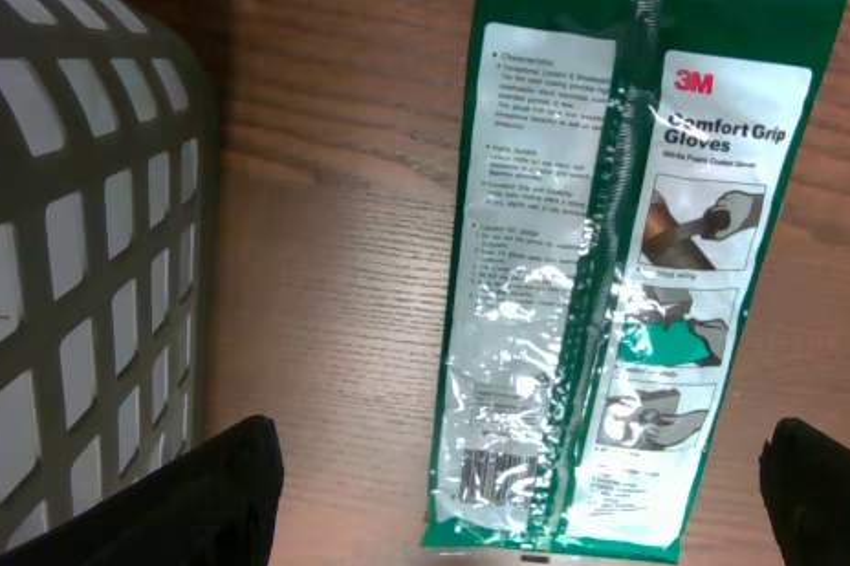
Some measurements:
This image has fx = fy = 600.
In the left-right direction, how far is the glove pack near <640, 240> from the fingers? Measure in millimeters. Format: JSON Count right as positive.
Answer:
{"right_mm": 53}
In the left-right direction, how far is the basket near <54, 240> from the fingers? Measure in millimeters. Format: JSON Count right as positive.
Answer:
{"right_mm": -100}
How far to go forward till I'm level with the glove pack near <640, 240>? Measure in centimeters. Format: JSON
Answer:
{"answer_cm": 15.2}
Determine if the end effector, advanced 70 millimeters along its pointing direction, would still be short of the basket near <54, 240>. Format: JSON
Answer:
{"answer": false}
